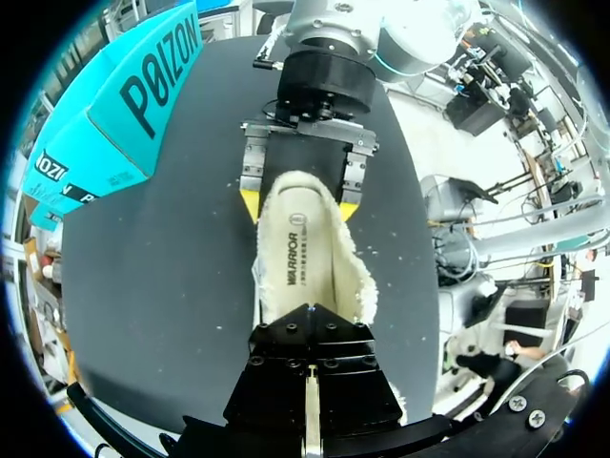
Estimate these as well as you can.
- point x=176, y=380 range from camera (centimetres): 16
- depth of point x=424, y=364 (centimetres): 23
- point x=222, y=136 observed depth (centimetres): 23
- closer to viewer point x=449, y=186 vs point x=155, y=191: point x=155, y=191
